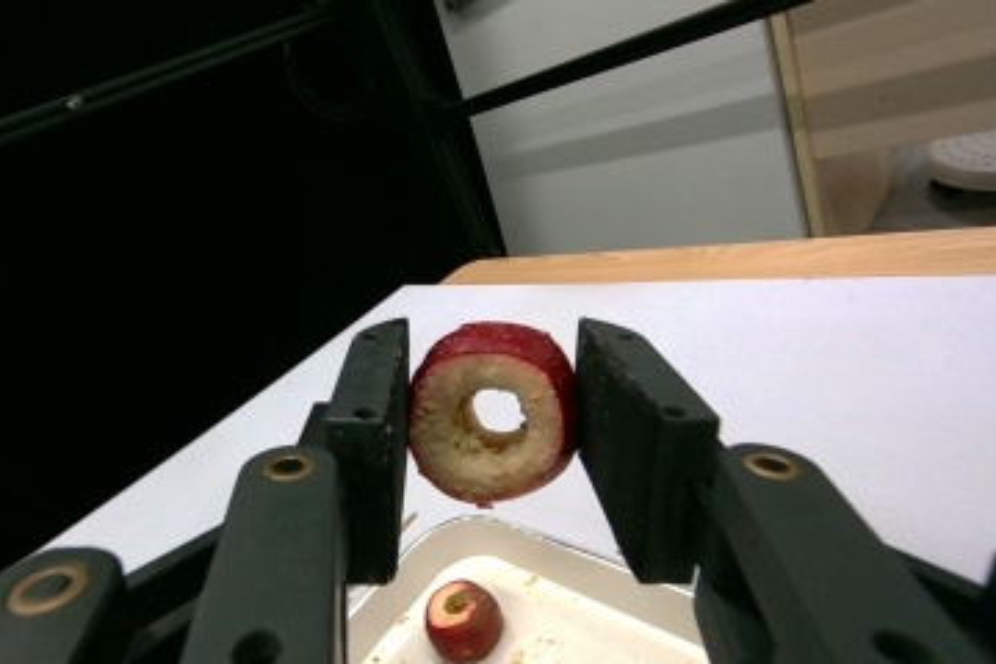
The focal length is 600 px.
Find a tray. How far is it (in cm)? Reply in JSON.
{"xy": [582, 615], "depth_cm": 22.2}
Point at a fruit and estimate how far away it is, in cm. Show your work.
Position in the image: (466, 615)
Opposite edges: (427, 621), (502, 621)
Apparent span = 502 - 427 = 75 px
Real span ≈ 2.8 cm
Distance from the camera = focal length · real span / apparent span = 600 · 2.8 / 75 = 22.4 cm
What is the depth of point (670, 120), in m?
1.48
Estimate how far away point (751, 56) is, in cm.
131.1
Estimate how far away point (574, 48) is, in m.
1.50
